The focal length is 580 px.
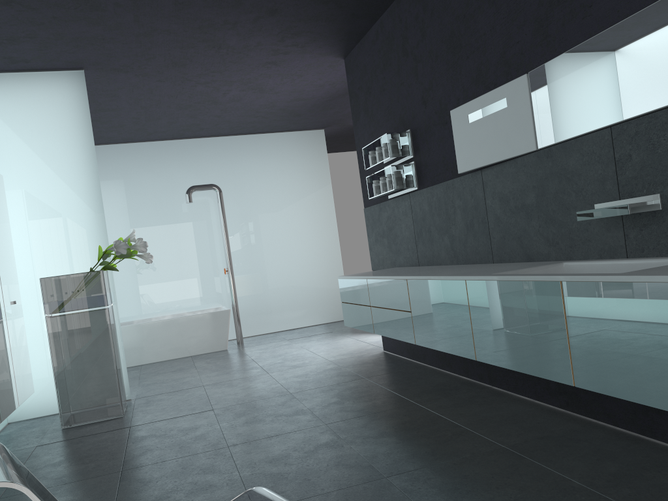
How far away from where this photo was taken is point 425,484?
323cm

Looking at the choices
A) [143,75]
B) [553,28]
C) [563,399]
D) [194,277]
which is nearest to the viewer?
[553,28]

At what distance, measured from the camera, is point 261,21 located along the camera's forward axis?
19.4ft

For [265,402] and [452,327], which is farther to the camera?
[265,402]

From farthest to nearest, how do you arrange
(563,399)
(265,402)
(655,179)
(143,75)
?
(143,75), (265,402), (563,399), (655,179)

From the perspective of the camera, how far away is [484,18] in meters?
4.43

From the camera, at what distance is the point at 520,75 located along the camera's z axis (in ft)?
13.5

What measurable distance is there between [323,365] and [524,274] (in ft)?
13.8

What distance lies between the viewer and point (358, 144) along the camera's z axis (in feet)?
24.1

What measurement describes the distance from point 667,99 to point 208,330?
7.75 m

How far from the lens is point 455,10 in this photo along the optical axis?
4.80m

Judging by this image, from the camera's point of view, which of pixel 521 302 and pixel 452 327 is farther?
pixel 452 327

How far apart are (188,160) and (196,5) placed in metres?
5.42

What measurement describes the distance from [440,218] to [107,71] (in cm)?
423

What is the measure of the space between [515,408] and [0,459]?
140 inches

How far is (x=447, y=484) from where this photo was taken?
319cm

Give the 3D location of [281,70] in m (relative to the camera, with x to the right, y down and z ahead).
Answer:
(-0.68, -2.50, 7.52)

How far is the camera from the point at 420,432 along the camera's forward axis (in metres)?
4.11

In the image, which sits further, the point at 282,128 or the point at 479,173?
the point at 282,128

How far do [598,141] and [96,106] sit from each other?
6.74 meters

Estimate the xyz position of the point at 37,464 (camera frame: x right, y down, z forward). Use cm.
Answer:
(-236, 160, 460)

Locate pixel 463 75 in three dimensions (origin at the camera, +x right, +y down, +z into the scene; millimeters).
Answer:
(1079, -1564, 4819)

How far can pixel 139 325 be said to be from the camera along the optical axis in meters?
9.14
